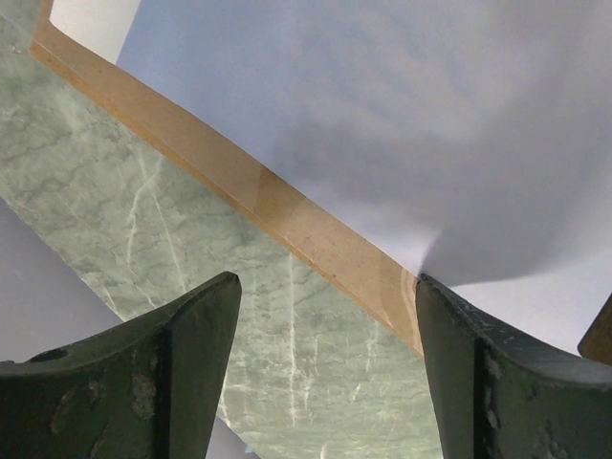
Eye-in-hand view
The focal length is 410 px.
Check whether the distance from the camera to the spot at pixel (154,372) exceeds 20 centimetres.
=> No
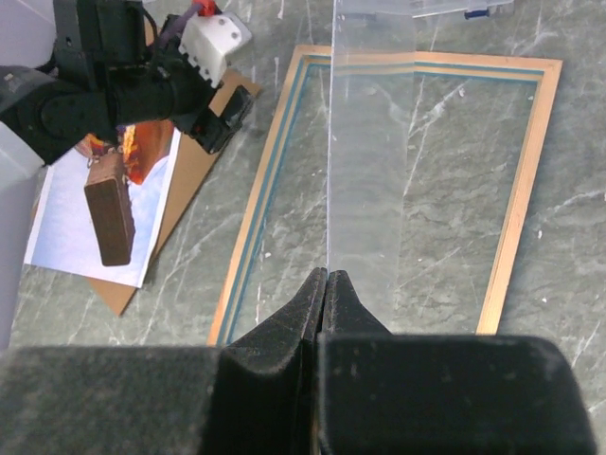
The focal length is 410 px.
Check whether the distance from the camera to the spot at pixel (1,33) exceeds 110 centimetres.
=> No
